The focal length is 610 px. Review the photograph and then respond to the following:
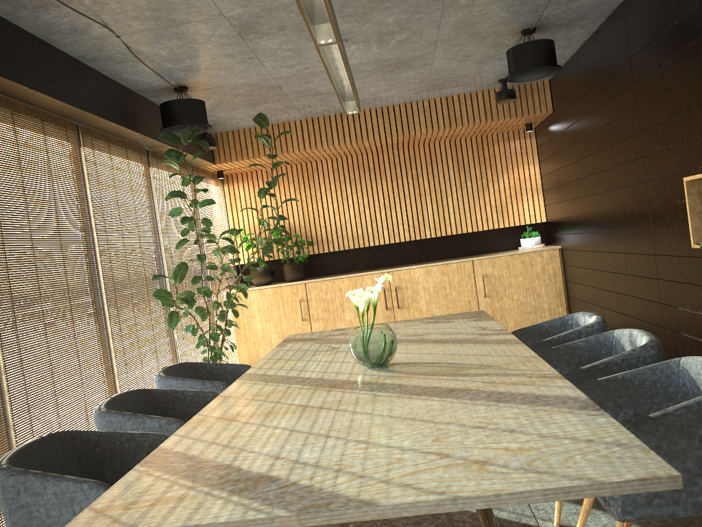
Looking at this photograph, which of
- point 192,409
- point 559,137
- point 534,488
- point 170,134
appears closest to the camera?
point 534,488

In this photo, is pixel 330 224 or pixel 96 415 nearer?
pixel 96 415

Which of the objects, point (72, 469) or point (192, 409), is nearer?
point (72, 469)

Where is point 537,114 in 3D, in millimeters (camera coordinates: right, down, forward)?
(2483, -1973, 8080)

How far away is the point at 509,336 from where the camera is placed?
4.05 metres

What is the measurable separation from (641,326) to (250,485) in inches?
202

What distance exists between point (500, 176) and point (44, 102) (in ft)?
21.5

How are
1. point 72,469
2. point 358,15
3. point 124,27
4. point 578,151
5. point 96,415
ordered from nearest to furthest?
point 72,469, point 96,415, point 124,27, point 358,15, point 578,151

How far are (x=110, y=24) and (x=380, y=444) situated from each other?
3706 mm

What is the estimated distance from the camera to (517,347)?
3.65 m

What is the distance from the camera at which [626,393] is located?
9.69ft

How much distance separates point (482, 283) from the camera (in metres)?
8.65

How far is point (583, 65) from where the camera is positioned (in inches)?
262

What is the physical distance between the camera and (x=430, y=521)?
3.58m

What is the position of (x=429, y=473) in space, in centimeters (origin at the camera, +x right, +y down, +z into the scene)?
(25, 66, 190)

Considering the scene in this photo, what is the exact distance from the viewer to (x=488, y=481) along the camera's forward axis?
178 cm

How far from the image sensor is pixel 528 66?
18.6 ft

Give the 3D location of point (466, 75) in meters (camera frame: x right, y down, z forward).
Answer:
(1.37, -2.23, 7.21)

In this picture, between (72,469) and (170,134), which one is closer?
(72,469)

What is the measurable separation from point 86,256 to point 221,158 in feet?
11.8

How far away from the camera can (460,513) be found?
3.63 meters

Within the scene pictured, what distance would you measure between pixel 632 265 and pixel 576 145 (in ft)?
6.28

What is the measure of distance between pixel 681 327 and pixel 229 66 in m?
4.62
